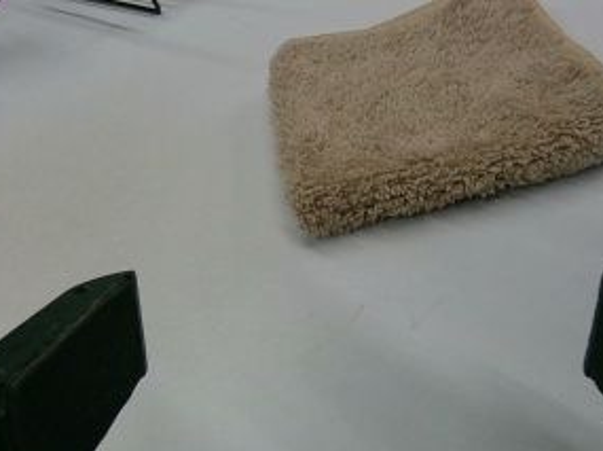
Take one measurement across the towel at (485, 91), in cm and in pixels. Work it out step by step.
True size ≈ 12.8 cm
Endpoints: (277, 146), (599, 62)
Size in pixels = sqrt((599 - 277)^2 + (146 - 62)^2) = 333 px
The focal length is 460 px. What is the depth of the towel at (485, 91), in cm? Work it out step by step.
Depth = focal length * true size / size in pixels = 460 * 12.8 / 333 = 17.7 cm
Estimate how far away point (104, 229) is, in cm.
21.3
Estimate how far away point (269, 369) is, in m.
0.15
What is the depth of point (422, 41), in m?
0.22
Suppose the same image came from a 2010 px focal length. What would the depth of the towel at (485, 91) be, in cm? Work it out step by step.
Depth = focal length * true size / size in pixels = 2010 * 12.8 / 333 = 77.3 cm
